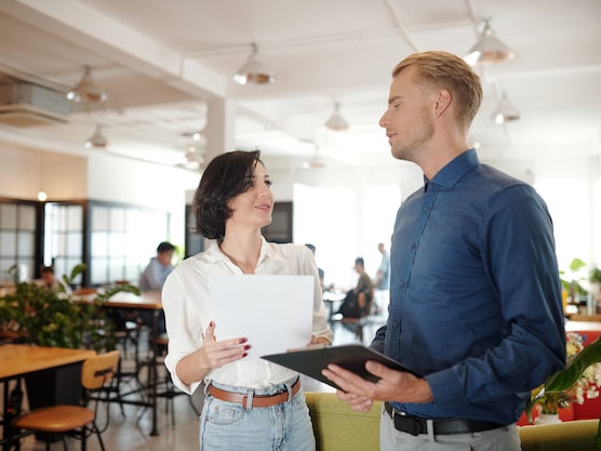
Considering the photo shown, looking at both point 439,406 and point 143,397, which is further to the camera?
point 143,397

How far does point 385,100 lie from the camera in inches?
369

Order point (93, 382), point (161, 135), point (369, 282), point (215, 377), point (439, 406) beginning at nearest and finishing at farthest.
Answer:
point (439, 406)
point (215, 377)
point (93, 382)
point (369, 282)
point (161, 135)

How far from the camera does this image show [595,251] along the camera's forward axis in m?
13.8

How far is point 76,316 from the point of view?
515cm

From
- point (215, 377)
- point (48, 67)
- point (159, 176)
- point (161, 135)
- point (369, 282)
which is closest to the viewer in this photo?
point (215, 377)

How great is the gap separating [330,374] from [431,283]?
1.12 feet

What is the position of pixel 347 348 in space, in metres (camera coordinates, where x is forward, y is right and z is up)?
(1.21, 0.10, -0.25)

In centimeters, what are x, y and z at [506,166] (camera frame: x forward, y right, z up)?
(1441, 498, 144)

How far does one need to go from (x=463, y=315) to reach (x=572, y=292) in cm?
970

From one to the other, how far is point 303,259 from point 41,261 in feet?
40.4

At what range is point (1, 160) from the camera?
39.5ft

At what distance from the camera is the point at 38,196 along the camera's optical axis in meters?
13.0

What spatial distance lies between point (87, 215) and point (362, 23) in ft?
28.3

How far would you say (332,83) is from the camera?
290 inches

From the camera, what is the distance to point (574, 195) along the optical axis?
14.0m

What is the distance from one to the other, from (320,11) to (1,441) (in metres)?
4.50

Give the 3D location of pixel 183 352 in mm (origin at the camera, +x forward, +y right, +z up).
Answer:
(1825, -361, -389)

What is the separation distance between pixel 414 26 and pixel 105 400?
15.8 ft

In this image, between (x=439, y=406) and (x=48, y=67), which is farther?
(x=48, y=67)

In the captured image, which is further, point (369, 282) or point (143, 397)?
point (369, 282)

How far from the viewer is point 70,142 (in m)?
12.0

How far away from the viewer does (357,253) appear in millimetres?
15486
